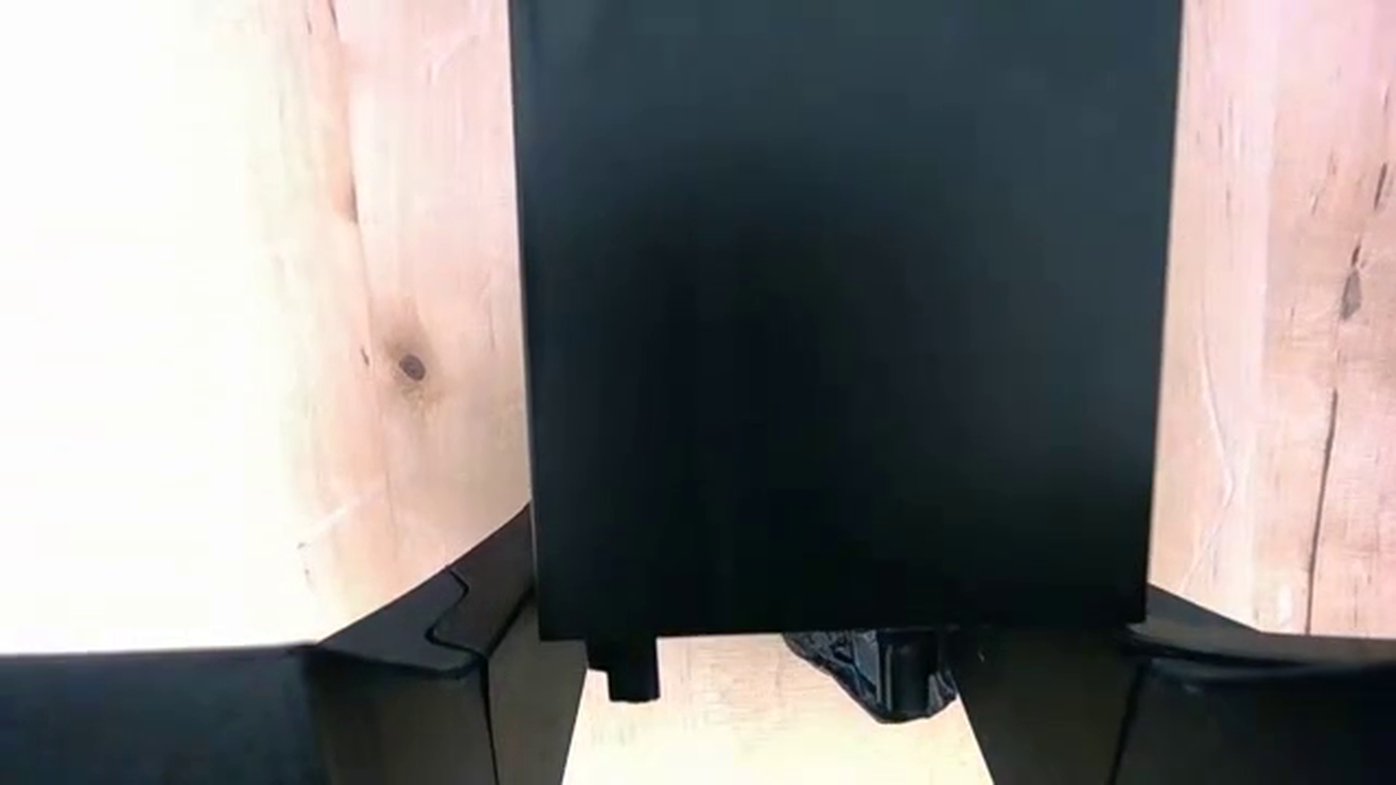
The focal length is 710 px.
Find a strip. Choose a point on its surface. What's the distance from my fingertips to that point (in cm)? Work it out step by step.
Where the fingertips would meet: pixel (769, 523), depth ≈ 11.0 cm
Strip: pixel (849, 306), depth ≈ 6.3 cm
Forward = object depth − fingertip depth = 6.3 − 11.0 = -4.7 cm
Right of the fingertips ≈ 0.3 cm
Down from the fingertips ≈ -2.7 cm
Total distance = √(forward² + right² + down²) = √((-4.7)² + 0.3² + (-2.7)²) = 5.4 cm
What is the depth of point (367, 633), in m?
0.062
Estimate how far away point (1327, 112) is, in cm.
10.1
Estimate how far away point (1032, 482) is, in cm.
6.4
